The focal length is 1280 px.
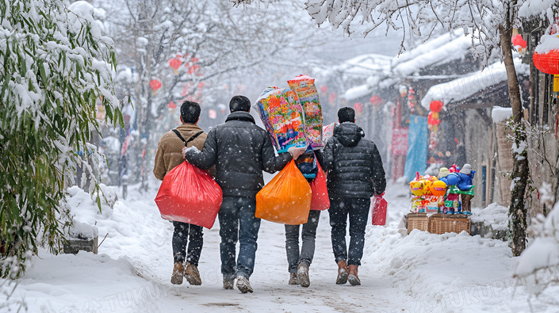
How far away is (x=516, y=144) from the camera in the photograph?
15.1 m

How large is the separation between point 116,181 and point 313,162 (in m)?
31.6

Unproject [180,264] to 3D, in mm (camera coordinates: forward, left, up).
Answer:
(14067, 1091, -1187)

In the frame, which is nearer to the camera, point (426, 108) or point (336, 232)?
point (336, 232)

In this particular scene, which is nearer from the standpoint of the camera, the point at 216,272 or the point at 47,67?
the point at 47,67

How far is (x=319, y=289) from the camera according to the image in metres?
14.1

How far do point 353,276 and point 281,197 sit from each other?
2.07m

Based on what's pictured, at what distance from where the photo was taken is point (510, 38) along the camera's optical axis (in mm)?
15037

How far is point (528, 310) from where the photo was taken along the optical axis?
8934 millimetres

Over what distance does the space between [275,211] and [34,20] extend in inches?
143

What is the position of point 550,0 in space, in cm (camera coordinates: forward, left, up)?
(1486, -316, 182)

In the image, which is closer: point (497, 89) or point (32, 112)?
point (32, 112)

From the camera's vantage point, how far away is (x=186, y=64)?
1663 inches

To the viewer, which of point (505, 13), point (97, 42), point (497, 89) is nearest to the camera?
point (97, 42)

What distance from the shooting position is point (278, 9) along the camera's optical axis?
149ft

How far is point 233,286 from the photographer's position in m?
13.8

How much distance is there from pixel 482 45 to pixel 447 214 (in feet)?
9.08

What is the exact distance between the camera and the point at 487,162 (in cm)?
3249

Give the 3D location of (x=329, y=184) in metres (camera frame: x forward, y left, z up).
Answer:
(15.25, -0.60, -0.33)

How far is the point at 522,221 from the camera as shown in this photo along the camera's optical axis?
15056 mm

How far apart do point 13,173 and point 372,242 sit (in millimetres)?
13398

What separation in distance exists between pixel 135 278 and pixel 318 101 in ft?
10.1

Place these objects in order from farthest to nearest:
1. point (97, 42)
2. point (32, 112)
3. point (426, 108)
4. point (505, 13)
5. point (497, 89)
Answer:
point (426, 108)
point (497, 89)
point (505, 13)
point (97, 42)
point (32, 112)
